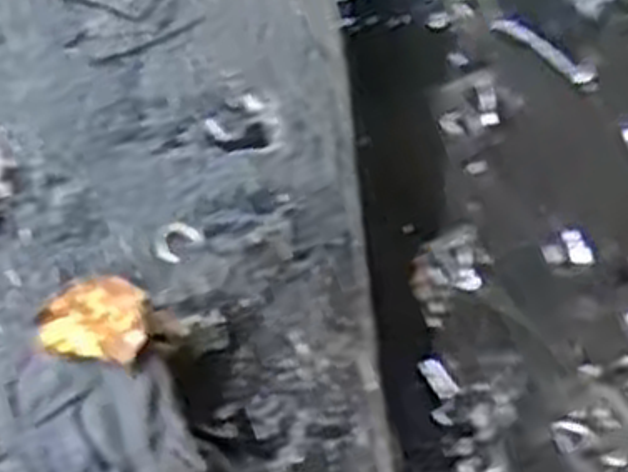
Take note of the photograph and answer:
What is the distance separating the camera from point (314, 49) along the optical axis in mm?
753

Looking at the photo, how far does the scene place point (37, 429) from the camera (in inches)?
23.95

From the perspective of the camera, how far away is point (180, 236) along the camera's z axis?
680 mm

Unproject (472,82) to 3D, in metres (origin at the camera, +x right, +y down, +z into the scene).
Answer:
(0.047, -0.045, 0.387)

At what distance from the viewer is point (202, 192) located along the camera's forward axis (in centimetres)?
69.6

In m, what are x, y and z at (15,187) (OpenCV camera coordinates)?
(-0.162, -0.026, 0.707)

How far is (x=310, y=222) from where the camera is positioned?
682 millimetres

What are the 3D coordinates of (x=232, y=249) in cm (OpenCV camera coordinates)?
(-4.3, 0.7, 67.7)

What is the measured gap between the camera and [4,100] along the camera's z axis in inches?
28.98

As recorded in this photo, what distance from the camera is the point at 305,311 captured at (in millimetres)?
651

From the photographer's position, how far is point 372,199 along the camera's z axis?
680mm

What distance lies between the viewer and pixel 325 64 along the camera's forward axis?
29.35 inches
